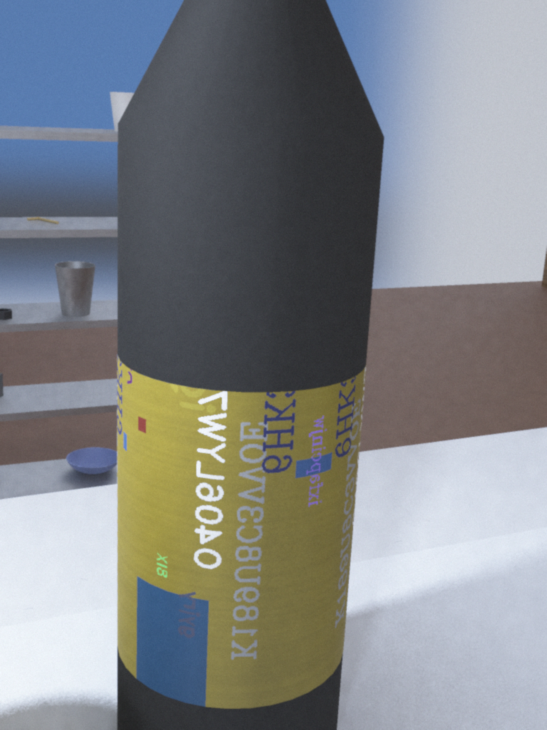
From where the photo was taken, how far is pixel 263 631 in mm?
310

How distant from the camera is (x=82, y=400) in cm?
202.7

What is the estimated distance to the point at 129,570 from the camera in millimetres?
323

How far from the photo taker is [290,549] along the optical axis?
12.01 inches

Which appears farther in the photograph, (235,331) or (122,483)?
(122,483)

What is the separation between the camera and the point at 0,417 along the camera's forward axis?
6.291ft

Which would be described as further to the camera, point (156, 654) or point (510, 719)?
point (510, 719)

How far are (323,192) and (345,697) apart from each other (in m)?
0.226

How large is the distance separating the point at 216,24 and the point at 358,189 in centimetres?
6.5

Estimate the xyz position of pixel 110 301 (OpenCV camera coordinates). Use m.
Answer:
(-0.376, -0.147, 2.119)

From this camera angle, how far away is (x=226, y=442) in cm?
29.0

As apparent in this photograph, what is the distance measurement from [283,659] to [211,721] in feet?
0.110

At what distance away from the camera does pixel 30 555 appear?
0.495 metres

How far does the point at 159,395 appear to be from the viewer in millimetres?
293

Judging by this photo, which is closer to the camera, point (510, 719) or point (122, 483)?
point (122, 483)

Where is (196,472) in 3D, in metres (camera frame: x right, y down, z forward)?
(-0.025, 0.034, 0.294)

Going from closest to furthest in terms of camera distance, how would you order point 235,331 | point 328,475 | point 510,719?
1. point 235,331
2. point 328,475
3. point 510,719

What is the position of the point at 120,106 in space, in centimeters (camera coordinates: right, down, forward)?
(-32.1, -53.9, 191.5)

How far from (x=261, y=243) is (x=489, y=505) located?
1.207 feet

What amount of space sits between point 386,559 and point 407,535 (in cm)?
3.5

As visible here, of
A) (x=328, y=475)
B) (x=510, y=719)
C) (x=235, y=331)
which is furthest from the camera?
(x=510, y=719)

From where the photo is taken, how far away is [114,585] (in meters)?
0.470
